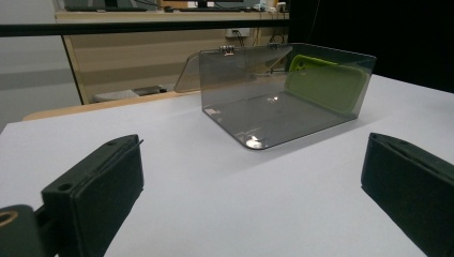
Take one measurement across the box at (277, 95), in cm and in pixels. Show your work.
Real span ≈ 25.6 cm
Edge pixels: (201, 99), (365, 92)
Apparent span = √((365 - 201)² + (99 - 92)²) = 164 px
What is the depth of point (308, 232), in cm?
18.9
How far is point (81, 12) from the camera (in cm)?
121.1
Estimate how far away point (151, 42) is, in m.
1.331
